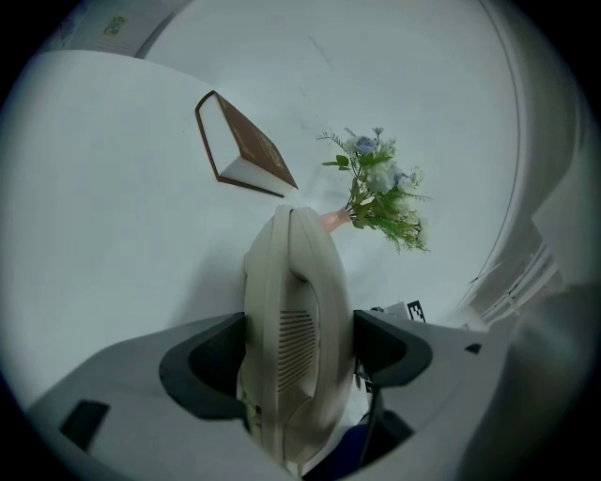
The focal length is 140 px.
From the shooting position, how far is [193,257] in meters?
0.101

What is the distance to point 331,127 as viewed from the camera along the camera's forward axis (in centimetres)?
34.2

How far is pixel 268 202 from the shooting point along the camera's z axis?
271 millimetres

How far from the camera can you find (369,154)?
0.255m

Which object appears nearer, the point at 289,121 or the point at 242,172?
the point at 242,172

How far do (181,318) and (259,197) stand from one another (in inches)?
8.64

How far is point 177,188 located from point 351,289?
3.086ft

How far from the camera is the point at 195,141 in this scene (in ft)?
0.458

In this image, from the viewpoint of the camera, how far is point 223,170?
0.500 ft

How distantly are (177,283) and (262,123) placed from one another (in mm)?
453

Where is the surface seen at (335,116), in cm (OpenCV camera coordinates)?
(10.7, -35.9, 32.1)

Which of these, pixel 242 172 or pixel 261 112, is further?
pixel 261 112

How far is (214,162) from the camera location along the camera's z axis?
0.154 m

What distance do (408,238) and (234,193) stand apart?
0.369 meters

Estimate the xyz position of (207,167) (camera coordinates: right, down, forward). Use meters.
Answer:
(-0.113, -0.092, 0.147)

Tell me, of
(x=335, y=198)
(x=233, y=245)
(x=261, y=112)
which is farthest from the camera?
(x=335, y=198)

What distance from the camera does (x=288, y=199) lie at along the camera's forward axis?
0.394 m

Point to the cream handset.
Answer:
(293,309)
